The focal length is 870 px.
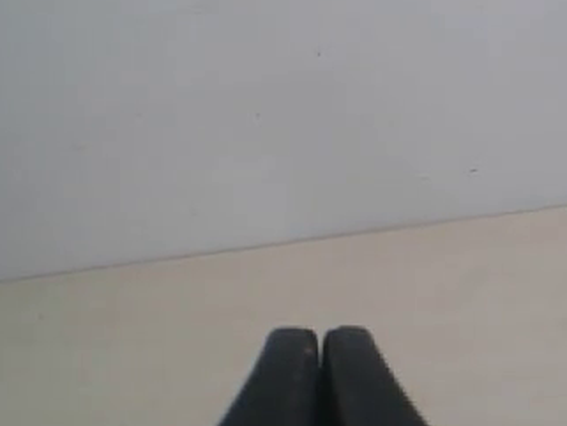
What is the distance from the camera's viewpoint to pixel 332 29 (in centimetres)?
60.4

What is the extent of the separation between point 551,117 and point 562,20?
74 mm

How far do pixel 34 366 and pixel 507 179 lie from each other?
1.266ft

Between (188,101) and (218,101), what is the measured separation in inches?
0.94

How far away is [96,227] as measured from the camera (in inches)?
29.66

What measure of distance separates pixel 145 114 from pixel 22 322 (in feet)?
0.692

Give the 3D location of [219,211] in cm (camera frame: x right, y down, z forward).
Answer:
(-5.2, -0.2, 71.8)

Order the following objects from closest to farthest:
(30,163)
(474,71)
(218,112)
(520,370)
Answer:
(520,370)
(474,71)
(218,112)
(30,163)

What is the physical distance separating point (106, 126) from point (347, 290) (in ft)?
0.752

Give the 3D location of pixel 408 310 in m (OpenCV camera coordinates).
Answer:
(0.087, 0.067, 0.605)

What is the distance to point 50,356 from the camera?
69.1cm

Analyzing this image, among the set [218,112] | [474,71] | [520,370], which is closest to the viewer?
[520,370]

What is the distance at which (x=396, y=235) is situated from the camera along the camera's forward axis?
2.250ft

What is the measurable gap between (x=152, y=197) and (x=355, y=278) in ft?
0.610

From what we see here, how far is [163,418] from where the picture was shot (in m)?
0.590

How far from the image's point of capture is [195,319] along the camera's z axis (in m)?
0.675

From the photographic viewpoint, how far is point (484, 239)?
0.646 metres

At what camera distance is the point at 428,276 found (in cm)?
63.1

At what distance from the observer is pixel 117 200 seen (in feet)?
2.401

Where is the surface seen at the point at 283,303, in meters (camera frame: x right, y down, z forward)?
(0.000, 0.067, 0.658)

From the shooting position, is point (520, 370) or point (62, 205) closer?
point (520, 370)

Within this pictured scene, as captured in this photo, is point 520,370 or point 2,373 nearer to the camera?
point 520,370

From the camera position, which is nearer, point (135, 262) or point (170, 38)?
point (170, 38)
